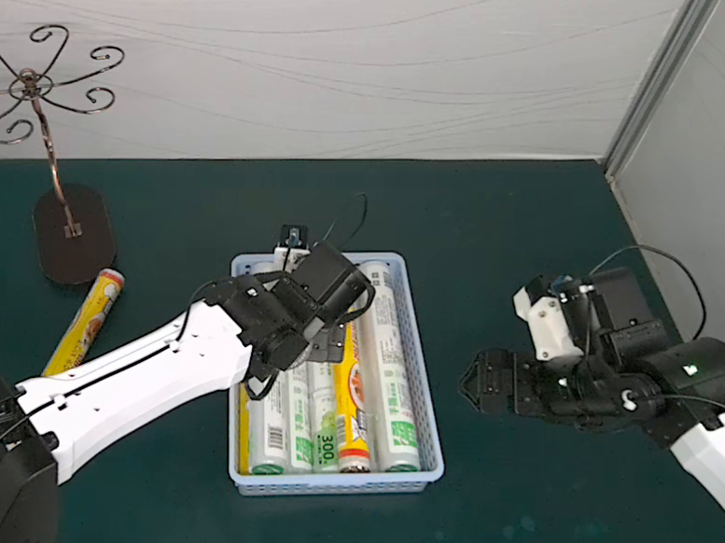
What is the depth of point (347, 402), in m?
0.860
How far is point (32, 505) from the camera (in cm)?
42.9
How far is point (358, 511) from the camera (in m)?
0.857
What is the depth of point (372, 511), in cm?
85.6
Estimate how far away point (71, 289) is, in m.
1.037
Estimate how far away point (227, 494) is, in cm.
85.4
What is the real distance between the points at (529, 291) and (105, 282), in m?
0.602
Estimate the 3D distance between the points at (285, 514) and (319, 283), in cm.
37.5
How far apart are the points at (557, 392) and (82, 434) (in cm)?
43.7
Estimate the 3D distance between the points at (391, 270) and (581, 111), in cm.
48.8
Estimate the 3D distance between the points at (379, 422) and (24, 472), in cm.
52.3
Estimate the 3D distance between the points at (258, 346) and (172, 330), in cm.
7.4
